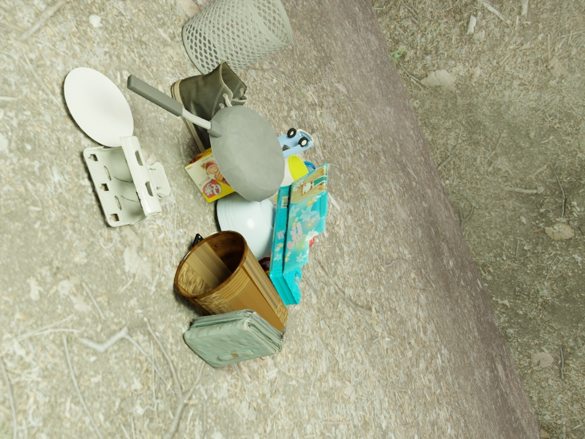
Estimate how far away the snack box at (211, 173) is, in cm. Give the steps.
Edge pixels: (196, 155), (220, 198)
Actual size across the view ≈ 8.9 cm
Size in pixels = √((220 - 196)² + (198 - 155)²) = 49 px
Focal length ≈ 560 px
Depth = focal length · actual size / size in pixels = 560 · 8.9 / 49 = 101.7 cm
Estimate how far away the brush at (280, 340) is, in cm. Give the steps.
Edge pixels: (287, 325), (262, 359)
Actual size across the view ≈ 8.0 cm
Size in pixels = √((287 - 262)² + (359 - 325)²) = 42 px
Depth = focal length · actual size / size in pixels = 560 · 8.0 / 42 = 106.7 cm
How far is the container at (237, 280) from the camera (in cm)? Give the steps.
Edge pixels: (174, 287), (275, 288)
Actual size across the view ≈ 16.5 cm
Size in pixels = √((275 - 174)² + (288 - 287)²) = 101 px
Depth = focal length · actual size / size in pixels = 560 · 16.5 / 101 = 91.5 cm
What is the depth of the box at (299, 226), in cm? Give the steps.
Edge pixels: (306, 174), (291, 304)
Actual size across the view ≈ 23.5 cm
Size in pixels = √((306 - 291)² + (304 - 174)²) = 131 px
Depth = focal length · actual size / size in pixels = 560 · 23.5 / 131 = 100.5 cm
